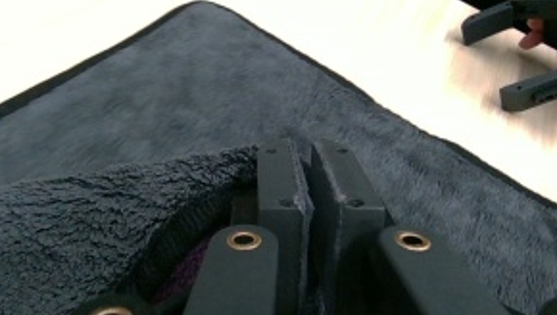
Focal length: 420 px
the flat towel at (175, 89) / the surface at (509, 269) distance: 0.195 m.
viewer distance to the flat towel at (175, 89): 0.225 m.
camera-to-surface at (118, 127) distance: 0.197 m.
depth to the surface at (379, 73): 0.302 m.
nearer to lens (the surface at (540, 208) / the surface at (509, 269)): The surface at (509, 269).
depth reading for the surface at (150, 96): 0.216 m.
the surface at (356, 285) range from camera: 0.082 m.
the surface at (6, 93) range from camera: 0.199 m.
